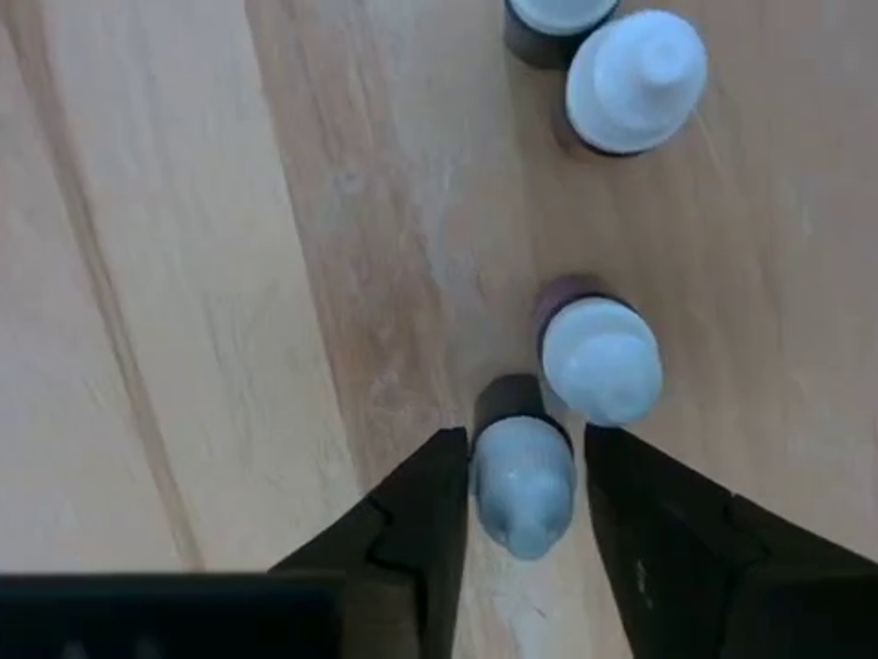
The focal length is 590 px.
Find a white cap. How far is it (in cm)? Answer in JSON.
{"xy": [635, 85], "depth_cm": 7.0}
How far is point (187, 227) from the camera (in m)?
0.121
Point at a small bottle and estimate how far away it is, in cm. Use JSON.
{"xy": [538, 33], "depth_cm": 8.5}
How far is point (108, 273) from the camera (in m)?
0.124
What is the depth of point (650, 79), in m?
0.069
